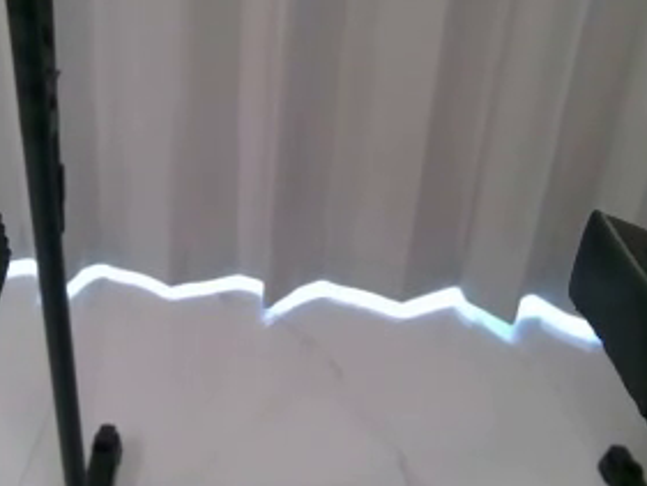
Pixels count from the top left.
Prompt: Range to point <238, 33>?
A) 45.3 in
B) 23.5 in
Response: A)

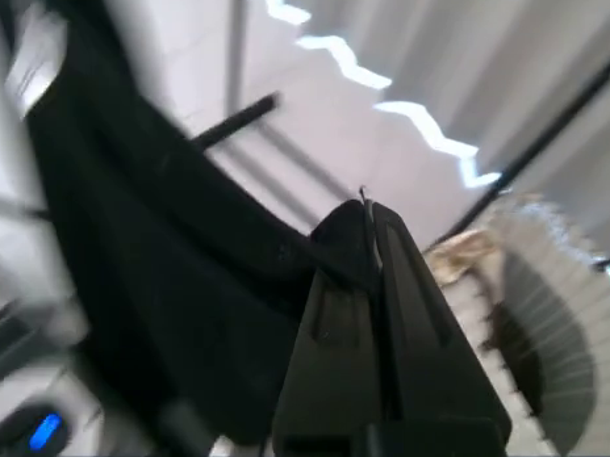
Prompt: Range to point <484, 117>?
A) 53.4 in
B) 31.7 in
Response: A)

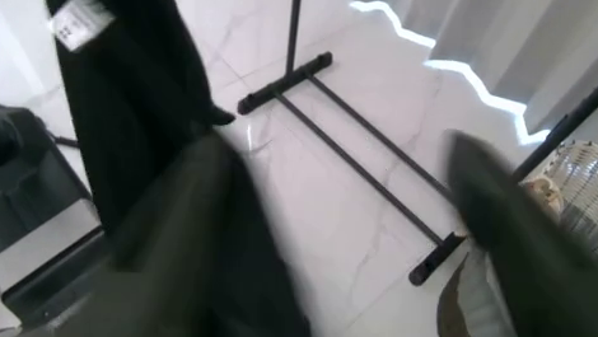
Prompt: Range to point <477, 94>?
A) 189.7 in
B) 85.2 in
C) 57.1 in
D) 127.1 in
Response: C)

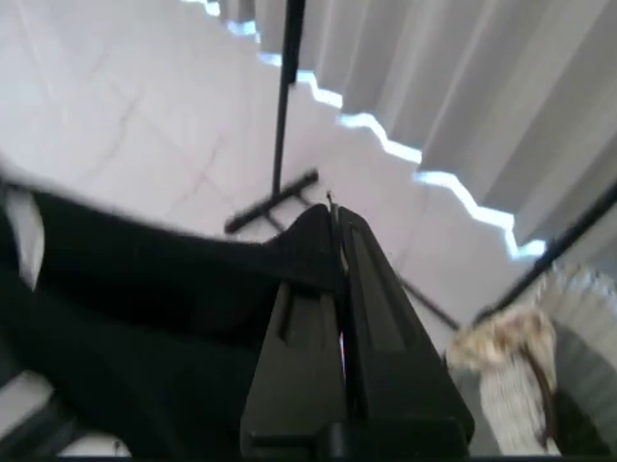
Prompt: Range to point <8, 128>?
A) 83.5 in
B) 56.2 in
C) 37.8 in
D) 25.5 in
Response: B)

